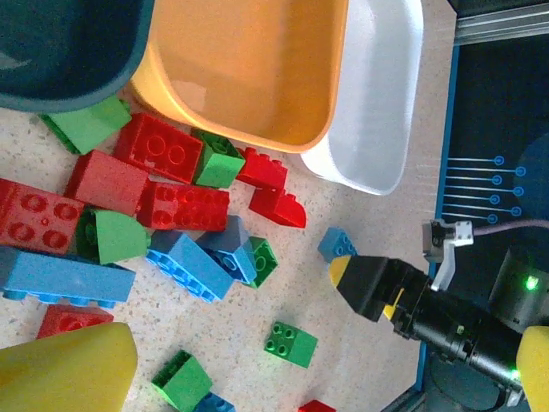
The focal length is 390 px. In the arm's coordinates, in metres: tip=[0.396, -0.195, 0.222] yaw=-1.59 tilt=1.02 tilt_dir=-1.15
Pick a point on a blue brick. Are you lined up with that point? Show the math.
Blue brick: at (50, 277)
Spot straight below the gripper: (30, 245)
Error right in the image: about 0.004 m
Error up in the image: about -0.016 m
Image right, in the arm's axes = (cos(yaw), sin(yaw)) = (cos(-1.59), sin(-1.59)) = (-0.019, -1.000)
Image up, in the arm's axes = (-sin(yaw), cos(yaw)) = (1.000, -0.019)
Move = error right * image right + error up * image up = 0.004 * (-0.019, -1.000) + (-0.016) * (1.000, -0.019) = (-0.016, -0.004) m
Goal = tip + move = (0.396, -0.195) + (-0.016, -0.004) = (0.380, -0.199) m
Length of the move = sqrt((-0.016)^2 + (-0.004)^2) = 0.016 m
Lined up (within 0.02 m)? 0.016 < 0.02, so yes
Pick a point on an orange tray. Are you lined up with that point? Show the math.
Orange tray: at (241, 64)
Spot straight below the gripper: (30, 245)
Error right in the image: about 0.158 m
Error up in the image: about 0.123 m
Image right, in the arm's axes = (cos(yaw), sin(yaw)) = (cos(-1.59), sin(-1.59)) = (-0.019, -1.000)
Image up, in the arm's axes = (-sin(yaw), cos(yaw)) = (1.000, -0.019)
Move = error right * image right + error up * image up = 0.158 * (-0.019, -1.000) + 0.123 * (1.000, -0.019) = (0.120, -0.160) m
Goal = tip + move = (0.396, -0.195) + (0.120, -0.160) = (0.516, -0.355) m
Length of the move = sqrt(0.120^2 + (-0.160)^2) = 0.200 m
Lined up (within 0.02 m)? 0.200 >= 0.02, so no
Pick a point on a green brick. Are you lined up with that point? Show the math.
Green brick: at (183, 382)
Spot straight below the gripper: (30, 245)
Error right in the image: about 0.092 m
Error up in the image: about -0.122 m
Image right, in the arm's axes = (cos(yaw), sin(yaw)) = (cos(-1.59), sin(-1.59)) = (-0.019, -1.000)
Image up, in the arm's axes = (-sin(yaw), cos(yaw)) = (1.000, -0.019)
Move = error right * image right + error up * image up = 0.092 * (-0.019, -1.000) + (-0.122) * (1.000, -0.019) = (-0.124, -0.090) m
Goal = tip + move = (0.396, -0.195) + (-0.124, -0.090) = (0.272, -0.285) m
Length of the move = sqrt((-0.124)^2 + (-0.090)^2) = 0.153 m
Lined up (within 0.02 m)? 0.153 >= 0.02, so no
